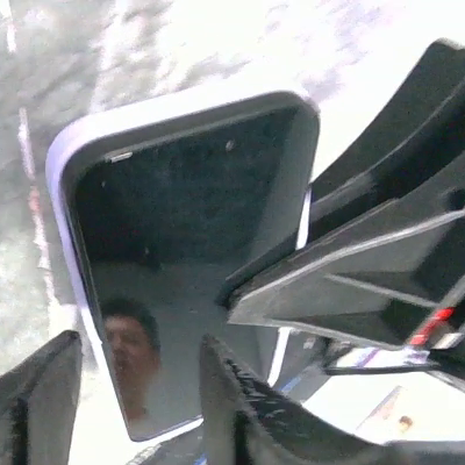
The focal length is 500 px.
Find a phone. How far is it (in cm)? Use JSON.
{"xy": [179, 169], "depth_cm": 12.4}
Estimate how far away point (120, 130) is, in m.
0.116
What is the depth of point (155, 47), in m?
0.185
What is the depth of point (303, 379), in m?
0.460
